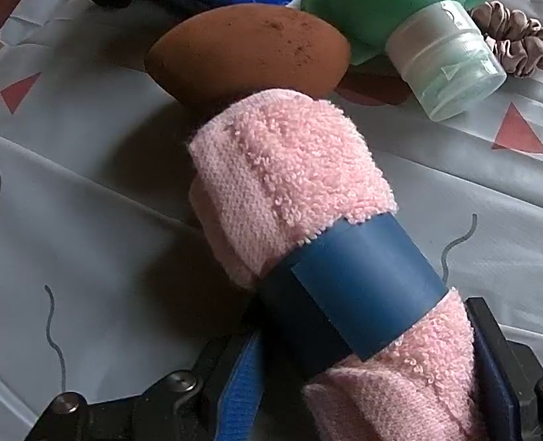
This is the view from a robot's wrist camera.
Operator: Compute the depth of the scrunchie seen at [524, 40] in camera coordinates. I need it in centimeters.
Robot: 14.2 centimeters.
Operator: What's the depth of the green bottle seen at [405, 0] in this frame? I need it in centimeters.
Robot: 12.6 centimeters.
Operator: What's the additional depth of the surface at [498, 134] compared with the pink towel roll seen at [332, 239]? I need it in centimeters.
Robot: 4.9 centimeters.
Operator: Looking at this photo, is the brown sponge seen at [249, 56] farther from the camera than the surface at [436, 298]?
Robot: Yes.
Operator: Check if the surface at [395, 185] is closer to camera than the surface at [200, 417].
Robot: No.
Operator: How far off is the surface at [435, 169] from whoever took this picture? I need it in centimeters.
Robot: 13.8 centimeters.
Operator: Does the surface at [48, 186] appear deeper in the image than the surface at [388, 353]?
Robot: Yes.
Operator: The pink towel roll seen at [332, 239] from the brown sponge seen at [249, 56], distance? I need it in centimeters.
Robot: 6.4 centimeters.
